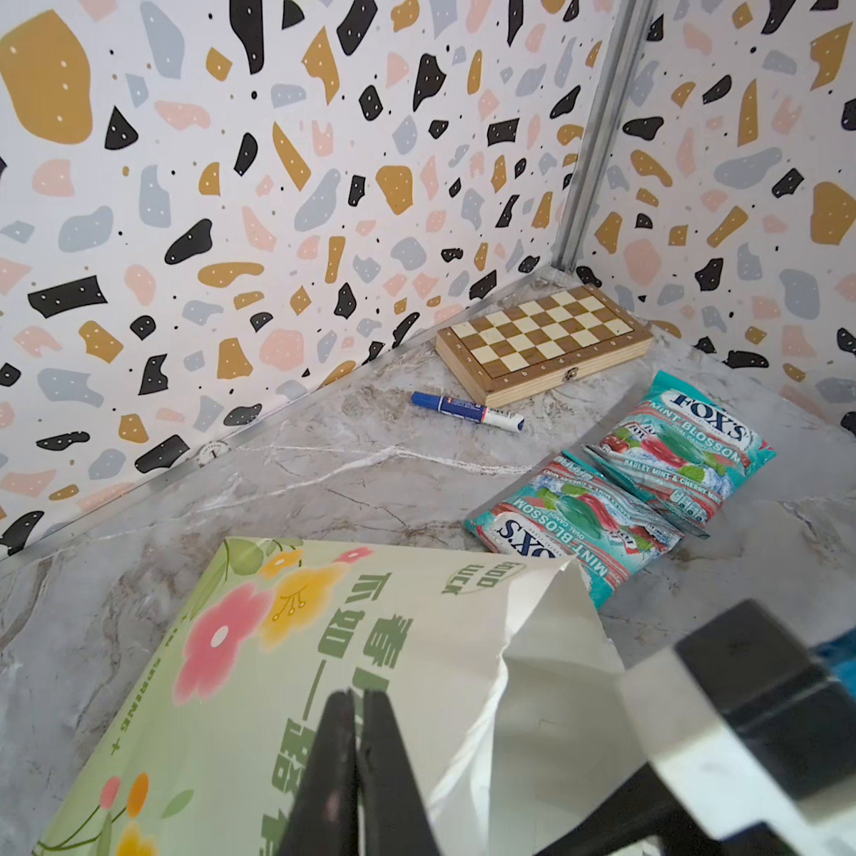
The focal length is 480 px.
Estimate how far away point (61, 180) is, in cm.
34.3
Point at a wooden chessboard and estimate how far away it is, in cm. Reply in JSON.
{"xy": [561, 337], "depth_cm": 59.9}
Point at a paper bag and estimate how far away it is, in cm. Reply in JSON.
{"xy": [376, 625], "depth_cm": 17.4}
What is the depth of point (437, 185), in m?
0.553
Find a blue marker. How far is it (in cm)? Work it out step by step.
Location: (456, 408)
Edge pixels: (412, 395), (523, 425)
Size in the image = √((523 - 412)² + (425 - 395)²) = 115 px
True size ≈ 12.9 cm
Distance = focal length · true size / size in the image = 480 · 12.9 / 115 = 53.8 cm
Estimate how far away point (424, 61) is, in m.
0.458
